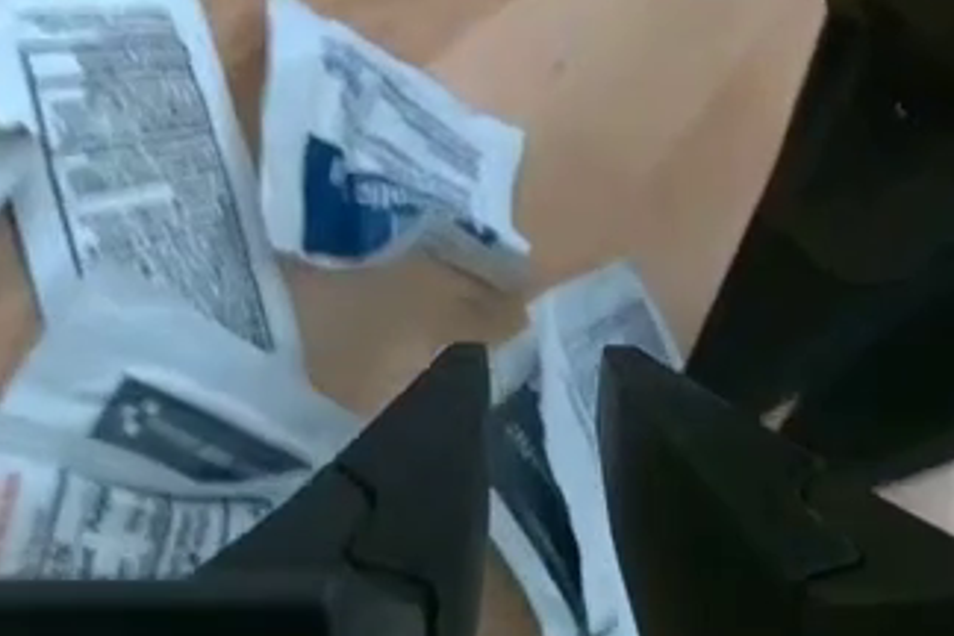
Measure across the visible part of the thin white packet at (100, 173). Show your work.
Real size: about 2.9 cm
Edge pixels: (14, 199), (241, 133)
Size in the image = sqrt((241 - 14)^2 + (199 - 133)^2) = 236 px
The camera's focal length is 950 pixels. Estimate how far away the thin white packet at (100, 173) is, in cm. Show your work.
Distance = focal length * real size / size in the image = 950 * 2.9 / 236 = 11.7 cm
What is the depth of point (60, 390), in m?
0.101
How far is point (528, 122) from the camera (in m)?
0.166
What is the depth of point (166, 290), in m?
0.111
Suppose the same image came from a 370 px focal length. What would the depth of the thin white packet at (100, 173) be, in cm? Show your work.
Distance = focal length * real size / size in the image = 370 * 2.9 / 236 = 4.5 cm
